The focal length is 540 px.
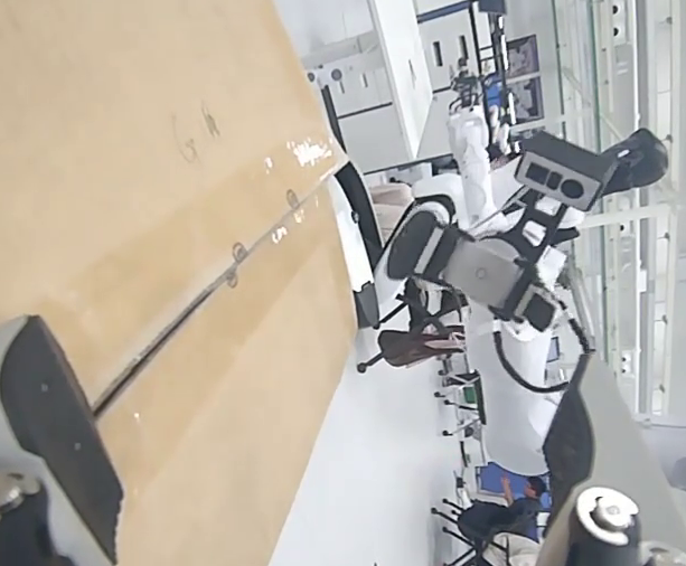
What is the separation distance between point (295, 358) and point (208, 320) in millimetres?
86

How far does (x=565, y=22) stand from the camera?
6.012 m

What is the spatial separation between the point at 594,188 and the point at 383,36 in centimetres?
129.5

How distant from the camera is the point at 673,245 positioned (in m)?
5.999

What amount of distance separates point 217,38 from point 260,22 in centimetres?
5.9

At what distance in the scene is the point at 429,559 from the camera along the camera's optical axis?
3644 millimetres

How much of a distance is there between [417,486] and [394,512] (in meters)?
0.561

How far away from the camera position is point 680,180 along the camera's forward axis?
5.974 m

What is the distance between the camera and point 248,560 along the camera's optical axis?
0.677 ft

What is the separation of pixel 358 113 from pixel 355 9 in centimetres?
130.3

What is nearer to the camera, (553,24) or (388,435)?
(388,435)

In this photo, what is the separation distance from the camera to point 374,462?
3.122 metres

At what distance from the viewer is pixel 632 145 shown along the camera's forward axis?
194.3cm

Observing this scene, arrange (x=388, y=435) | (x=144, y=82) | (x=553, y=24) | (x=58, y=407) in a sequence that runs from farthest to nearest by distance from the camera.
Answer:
(x=553, y=24) → (x=388, y=435) → (x=144, y=82) → (x=58, y=407)

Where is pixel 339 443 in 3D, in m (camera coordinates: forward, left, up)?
(2.726, 0.012, -0.835)

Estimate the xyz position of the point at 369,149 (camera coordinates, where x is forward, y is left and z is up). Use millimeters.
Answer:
(3121, -152, 752)

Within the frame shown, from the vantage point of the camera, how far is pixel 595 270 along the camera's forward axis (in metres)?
6.307

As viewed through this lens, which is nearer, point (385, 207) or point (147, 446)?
point (147, 446)

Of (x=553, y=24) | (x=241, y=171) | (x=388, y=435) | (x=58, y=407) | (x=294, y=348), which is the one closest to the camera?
(x=58, y=407)

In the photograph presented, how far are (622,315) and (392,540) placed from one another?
441.7cm

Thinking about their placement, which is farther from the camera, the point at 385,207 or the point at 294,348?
the point at 385,207

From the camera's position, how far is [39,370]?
3.77 inches

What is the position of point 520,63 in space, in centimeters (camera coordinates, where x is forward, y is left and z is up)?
(619.0, -194.7, 241.0)
